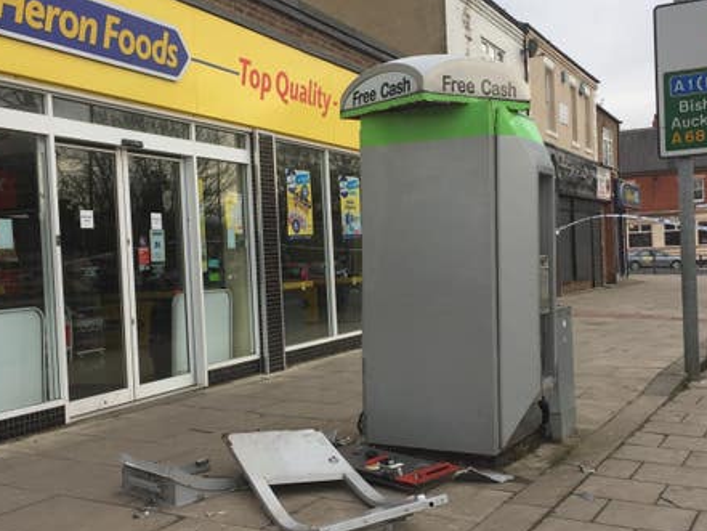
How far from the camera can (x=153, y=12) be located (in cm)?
757

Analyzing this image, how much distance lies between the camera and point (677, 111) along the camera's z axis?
27.9 ft

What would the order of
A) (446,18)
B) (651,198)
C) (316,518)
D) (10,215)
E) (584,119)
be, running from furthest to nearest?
(651,198) → (584,119) → (446,18) → (10,215) → (316,518)

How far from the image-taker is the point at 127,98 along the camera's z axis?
731 cm

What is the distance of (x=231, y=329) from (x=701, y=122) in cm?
542

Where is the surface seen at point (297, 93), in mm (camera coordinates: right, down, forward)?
(-685, -2096, 10002)

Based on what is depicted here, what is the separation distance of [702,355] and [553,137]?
13401 millimetres

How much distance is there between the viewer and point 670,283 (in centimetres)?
2823

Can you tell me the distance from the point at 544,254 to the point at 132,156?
3.97m

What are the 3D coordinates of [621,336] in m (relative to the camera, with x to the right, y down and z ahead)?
(4.09, 1.08, 12.38)

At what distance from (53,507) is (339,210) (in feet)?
23.1

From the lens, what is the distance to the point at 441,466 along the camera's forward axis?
4898 mm

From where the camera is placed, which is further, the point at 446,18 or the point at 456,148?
the point at 446,18

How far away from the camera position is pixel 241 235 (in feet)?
30.0

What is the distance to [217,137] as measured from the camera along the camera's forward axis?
8.74 m

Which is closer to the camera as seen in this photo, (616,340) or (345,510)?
(345,510)

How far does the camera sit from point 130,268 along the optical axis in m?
7.44

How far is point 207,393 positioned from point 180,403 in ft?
1.73

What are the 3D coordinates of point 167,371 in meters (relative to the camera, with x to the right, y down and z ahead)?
(-1.84, 1.05, 8.05)

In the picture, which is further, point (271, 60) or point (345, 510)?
point (271, 60)

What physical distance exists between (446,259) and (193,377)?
13.2 feet

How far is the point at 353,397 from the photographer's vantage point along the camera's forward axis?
774 cm

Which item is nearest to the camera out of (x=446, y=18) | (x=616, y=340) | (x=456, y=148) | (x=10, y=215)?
(x=456, y=148)
